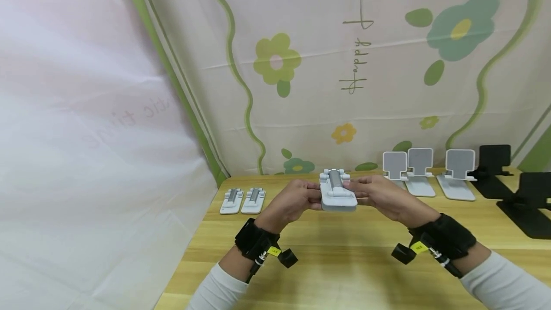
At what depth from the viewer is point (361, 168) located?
0.738 m

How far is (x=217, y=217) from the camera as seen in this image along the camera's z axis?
66.1 centimetres

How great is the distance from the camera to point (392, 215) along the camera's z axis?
0.350 meters

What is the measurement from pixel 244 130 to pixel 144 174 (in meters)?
0.337

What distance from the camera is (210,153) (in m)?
0.747

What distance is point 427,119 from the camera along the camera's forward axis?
0.576 m

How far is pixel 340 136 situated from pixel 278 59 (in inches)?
12.75

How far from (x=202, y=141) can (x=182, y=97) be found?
0.170m

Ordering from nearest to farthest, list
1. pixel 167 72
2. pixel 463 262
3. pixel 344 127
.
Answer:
pixel 463 262 < pixel 167 72 < pixel 344 127

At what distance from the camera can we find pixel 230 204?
0.682m

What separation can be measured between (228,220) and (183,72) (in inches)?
20.37

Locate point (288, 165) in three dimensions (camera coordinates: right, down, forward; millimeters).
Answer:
(50, 45, 769)

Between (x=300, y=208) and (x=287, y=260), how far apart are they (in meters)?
0.099

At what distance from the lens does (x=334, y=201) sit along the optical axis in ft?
1.265

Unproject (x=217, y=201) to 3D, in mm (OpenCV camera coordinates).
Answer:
(-207, 185, 719)

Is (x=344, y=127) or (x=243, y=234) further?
(x=344, y=127)

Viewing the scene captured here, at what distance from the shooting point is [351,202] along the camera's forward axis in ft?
1.264

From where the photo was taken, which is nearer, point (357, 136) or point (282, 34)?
point (282, 34)

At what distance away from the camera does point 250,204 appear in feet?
2.195

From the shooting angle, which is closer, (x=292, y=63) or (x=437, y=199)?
(x=292, y=63)

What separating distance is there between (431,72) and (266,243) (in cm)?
58.5

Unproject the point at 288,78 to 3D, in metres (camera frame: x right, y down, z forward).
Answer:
(0.036, -0.230, 0.546)

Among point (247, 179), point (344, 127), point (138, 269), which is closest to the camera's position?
point (138, 269)
